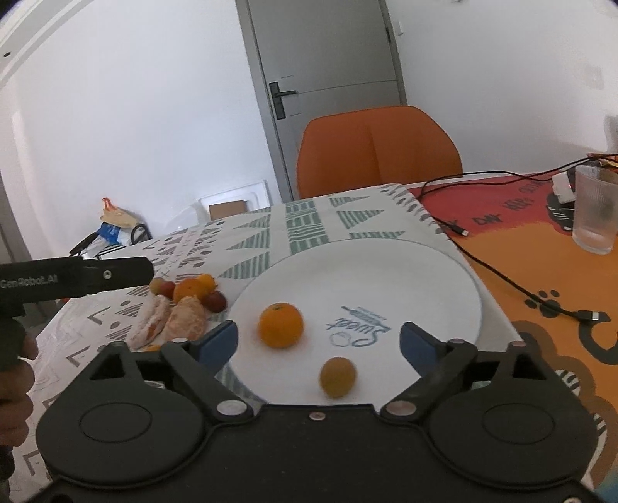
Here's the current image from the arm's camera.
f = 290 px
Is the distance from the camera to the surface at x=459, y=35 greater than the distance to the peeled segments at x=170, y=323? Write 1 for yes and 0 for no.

1

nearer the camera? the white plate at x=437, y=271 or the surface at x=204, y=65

The white plate at x=437, y=271.

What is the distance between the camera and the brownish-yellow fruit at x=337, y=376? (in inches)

7 inches.

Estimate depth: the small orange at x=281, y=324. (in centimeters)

23 centimeters.

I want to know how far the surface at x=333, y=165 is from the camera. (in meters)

0.77 meters.

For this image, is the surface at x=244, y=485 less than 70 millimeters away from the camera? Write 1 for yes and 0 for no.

1

